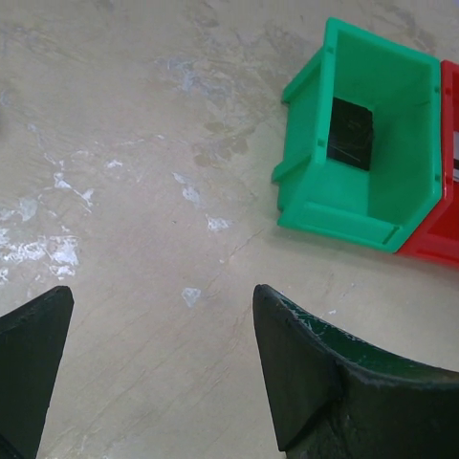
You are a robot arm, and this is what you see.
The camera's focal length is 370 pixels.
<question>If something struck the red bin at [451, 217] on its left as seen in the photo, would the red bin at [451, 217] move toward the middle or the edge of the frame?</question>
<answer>the edge</answer>
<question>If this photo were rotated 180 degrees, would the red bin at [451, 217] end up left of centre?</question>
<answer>yes</answer>
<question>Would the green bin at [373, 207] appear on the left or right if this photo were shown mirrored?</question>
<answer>left</answer>
